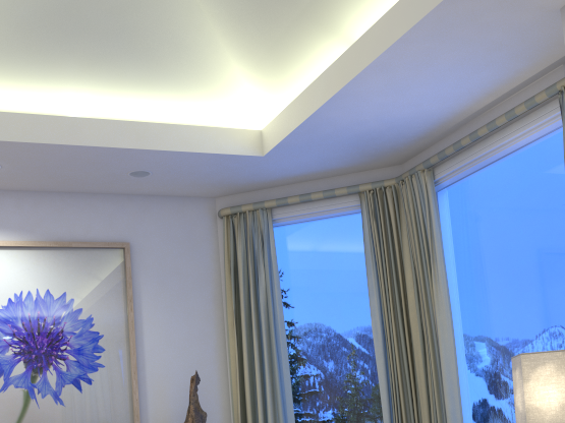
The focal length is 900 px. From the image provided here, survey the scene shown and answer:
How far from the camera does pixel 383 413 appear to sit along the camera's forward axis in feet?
16.6

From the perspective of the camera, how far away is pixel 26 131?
458cm

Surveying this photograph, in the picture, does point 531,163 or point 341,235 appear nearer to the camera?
point 531,163

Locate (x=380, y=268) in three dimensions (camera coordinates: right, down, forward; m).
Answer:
(0.57, 0.34, 5.26)

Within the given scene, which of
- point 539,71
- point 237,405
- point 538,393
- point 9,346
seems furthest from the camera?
point 237,405

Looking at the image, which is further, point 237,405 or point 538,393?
point 237,405

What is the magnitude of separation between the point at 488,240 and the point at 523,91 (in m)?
0.80

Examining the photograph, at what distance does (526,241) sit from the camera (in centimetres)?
441

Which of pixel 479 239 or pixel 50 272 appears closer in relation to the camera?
pixel 479 239

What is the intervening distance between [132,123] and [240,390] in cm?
176

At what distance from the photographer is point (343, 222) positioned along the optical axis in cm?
553

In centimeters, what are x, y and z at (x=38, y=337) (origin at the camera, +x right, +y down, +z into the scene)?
(-139, 72, 512)

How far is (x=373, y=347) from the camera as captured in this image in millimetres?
5299

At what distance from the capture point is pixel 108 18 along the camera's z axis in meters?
4.50

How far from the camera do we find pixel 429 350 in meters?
4.95

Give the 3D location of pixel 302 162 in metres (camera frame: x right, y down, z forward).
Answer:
(0.12, -0.28, 5.21)

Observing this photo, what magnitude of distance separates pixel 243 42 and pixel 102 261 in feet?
5.28

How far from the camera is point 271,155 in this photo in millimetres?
5041

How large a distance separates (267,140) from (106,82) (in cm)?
90

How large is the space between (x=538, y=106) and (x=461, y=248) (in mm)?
976

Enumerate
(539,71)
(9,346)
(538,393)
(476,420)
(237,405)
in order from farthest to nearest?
(237,405) → (9,346) → (476,420) → (539,71) → (538,393)

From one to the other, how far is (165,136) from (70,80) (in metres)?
0.55

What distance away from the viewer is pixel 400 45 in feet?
12.4
